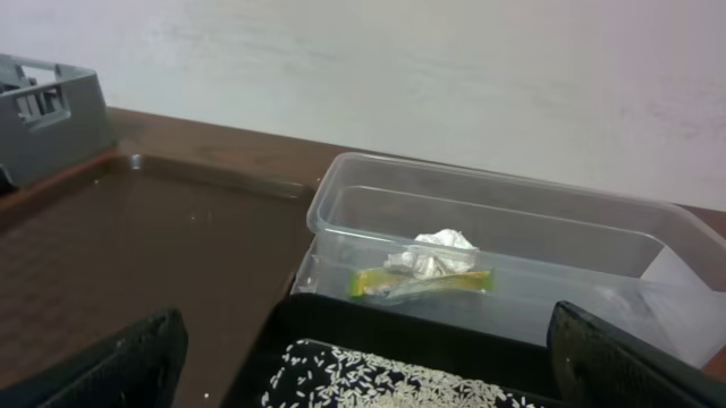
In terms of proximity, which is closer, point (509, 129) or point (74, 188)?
point (74, 188)

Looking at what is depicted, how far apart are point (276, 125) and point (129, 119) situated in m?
0.247

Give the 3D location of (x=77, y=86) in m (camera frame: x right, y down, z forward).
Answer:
(-0.355, -0.146, 0.459)

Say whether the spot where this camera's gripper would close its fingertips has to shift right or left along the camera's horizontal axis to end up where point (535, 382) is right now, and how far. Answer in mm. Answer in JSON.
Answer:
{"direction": "right", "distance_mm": 119}

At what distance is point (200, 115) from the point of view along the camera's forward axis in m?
0.625

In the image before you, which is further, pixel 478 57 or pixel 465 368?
pixel 478 57

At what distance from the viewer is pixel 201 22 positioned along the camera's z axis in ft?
1.806

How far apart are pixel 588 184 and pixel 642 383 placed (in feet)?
1.918

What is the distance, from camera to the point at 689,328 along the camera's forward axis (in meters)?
0.259

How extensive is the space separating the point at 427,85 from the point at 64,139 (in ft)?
1.577

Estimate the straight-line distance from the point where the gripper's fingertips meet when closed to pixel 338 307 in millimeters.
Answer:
172

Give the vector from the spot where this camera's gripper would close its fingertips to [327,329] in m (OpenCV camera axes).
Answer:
(-0.023, 0.058, 0.173)

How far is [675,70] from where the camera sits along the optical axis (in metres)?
0.468

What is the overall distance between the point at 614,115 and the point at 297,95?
18.04 inches

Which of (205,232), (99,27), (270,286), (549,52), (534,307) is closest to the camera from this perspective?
(534,307)

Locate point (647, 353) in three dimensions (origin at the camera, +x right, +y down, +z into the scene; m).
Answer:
(0.052, 0.027, 0.066)

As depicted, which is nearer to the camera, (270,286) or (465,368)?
(465,368)

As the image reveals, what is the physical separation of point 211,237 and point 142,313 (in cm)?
10.4

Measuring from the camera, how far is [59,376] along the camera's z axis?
6.2 cm

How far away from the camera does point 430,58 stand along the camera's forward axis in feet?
1.696

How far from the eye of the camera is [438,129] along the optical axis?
1.844ft

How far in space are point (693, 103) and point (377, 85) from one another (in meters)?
0.423

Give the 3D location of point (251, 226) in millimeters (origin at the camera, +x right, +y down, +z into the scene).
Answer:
(-118, 26, 400)

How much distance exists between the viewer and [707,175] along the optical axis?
52.0 cm

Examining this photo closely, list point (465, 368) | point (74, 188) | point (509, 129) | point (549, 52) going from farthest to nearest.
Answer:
point (509, 129)
point (549, 52)
point (74, 188)
point (465, 368)

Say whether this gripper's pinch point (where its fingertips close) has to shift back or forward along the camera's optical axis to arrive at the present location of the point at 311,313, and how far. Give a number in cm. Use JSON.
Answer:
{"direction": "forward", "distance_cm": 17.0}

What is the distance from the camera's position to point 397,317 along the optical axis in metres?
0.254
